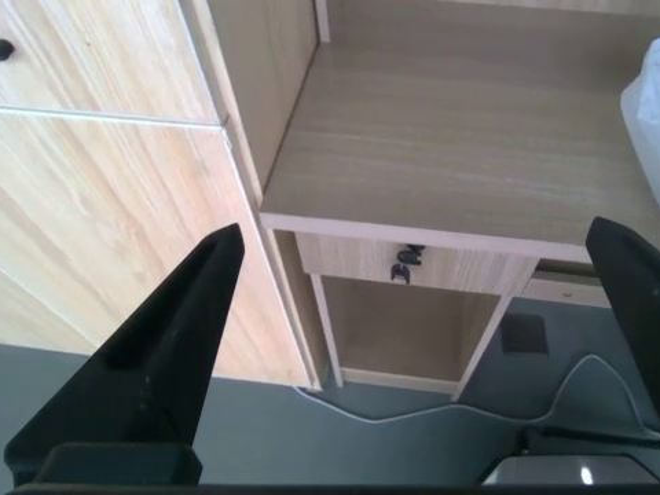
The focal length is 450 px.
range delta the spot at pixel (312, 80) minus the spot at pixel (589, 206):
15.0 cm
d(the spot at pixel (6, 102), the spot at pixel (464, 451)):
100.8 cm
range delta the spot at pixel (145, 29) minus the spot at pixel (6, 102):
-9.3 cm
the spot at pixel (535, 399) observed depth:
103.5 cm
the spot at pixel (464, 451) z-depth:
99.1 cm
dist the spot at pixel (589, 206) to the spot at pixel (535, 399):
72.3 cm
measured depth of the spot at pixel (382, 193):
50.4 cm
